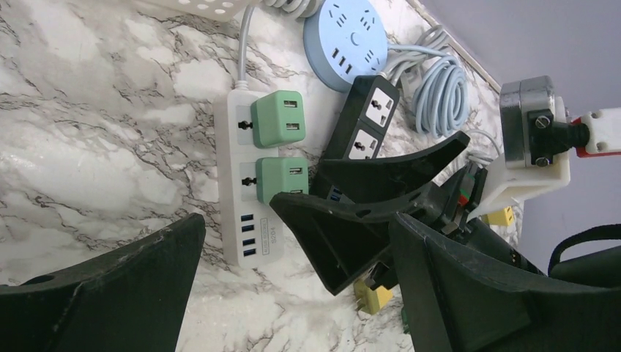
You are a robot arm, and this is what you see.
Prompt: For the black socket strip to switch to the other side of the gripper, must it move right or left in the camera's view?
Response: left

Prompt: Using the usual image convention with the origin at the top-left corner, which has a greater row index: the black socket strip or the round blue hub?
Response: the black socket strip

